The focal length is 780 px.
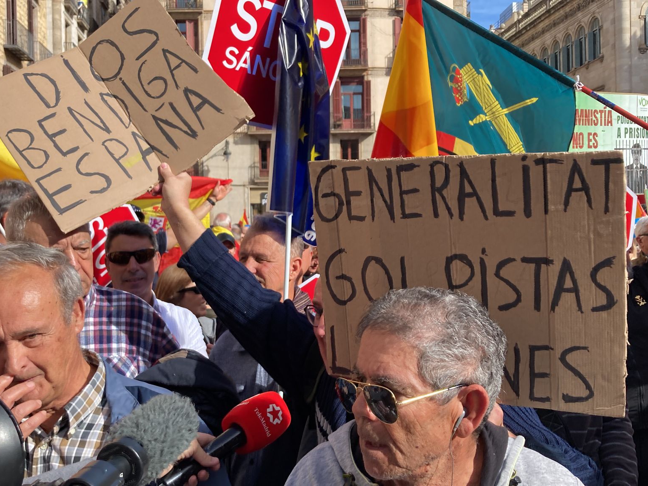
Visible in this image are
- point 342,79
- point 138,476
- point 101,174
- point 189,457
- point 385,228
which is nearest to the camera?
point 138,476

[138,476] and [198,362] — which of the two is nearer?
[138,476]

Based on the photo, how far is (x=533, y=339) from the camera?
2030 mm

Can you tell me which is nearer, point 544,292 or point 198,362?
point 544,292

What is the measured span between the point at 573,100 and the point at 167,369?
289 cm

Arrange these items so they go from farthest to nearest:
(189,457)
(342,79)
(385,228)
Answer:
(342,79), (385,228), (189,457)

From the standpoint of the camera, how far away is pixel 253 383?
3.06 meters

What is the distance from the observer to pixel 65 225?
2807 mm

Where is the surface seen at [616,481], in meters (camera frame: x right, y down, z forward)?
(0.96, 0.78, 2.56)

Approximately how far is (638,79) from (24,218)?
125ft

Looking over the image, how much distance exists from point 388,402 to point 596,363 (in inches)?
22.3

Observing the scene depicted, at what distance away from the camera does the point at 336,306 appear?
2.25 meters

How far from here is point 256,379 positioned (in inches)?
120

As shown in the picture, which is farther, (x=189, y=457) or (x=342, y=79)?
(x=342, y=79)

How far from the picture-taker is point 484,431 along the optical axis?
194 cm

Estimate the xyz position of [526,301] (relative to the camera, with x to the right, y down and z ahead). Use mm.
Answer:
(526, 153, 2030)

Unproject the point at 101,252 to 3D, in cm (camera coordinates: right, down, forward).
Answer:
(-150, 6, 528)

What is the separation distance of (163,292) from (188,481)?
11.3 ft

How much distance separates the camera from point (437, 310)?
1891 millimetres

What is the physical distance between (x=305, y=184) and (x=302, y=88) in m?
0.49

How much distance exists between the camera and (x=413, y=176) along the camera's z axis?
2.15 metres

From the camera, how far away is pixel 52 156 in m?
2.90

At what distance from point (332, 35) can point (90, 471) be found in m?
3.58
